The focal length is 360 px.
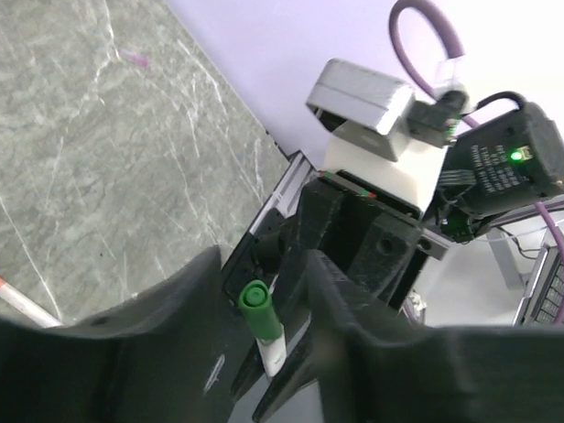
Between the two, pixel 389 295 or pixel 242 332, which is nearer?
pixel 389 295

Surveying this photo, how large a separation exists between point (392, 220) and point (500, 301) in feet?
3.265

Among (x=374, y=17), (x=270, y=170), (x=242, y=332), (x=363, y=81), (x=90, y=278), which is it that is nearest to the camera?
(x=363, y=81)

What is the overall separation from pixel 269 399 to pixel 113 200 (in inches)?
13.84

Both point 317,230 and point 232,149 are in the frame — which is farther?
point 232,149

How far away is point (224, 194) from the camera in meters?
0.586

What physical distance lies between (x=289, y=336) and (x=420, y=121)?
13.1 centimetres

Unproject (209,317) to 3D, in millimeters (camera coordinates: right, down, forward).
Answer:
(-23, 34, 114)

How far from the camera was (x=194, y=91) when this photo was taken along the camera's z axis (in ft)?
2.014

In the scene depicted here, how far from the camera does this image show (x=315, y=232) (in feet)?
0.597

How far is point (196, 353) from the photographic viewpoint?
97 mm

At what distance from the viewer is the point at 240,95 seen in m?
0.710

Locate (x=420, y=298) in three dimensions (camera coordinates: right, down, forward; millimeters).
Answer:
(375, 234, 967)

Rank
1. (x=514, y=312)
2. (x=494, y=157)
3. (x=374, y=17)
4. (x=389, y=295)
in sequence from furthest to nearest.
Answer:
(x=514, y=312)
(x=374, y=17)
(x=494, y=157)
(x=389, y=295)

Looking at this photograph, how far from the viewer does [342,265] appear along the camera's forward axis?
0.628 ft

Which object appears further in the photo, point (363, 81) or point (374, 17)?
point (374, 17)

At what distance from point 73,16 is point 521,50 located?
0.660 metres

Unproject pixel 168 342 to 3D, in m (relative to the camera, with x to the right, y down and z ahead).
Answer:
(-0.024, 0.027, 0.074)

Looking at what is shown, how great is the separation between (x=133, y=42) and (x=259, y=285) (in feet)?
1.813

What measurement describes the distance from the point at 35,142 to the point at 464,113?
0.434 metres

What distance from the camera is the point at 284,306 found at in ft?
0.618

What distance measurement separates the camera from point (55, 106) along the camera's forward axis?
42.7cm

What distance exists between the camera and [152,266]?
0.450 m
